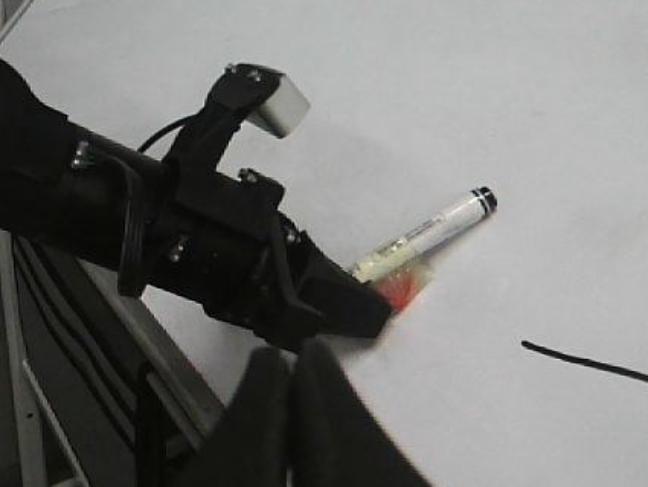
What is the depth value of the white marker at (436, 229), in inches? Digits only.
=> 16.2
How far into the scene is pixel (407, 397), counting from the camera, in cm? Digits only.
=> 38.7
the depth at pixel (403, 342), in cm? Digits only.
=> 40.1
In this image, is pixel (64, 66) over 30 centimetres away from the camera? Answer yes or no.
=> Yes
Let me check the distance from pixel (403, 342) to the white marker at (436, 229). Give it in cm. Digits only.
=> 6.4
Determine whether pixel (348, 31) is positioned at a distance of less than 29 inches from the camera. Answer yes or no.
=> Yes
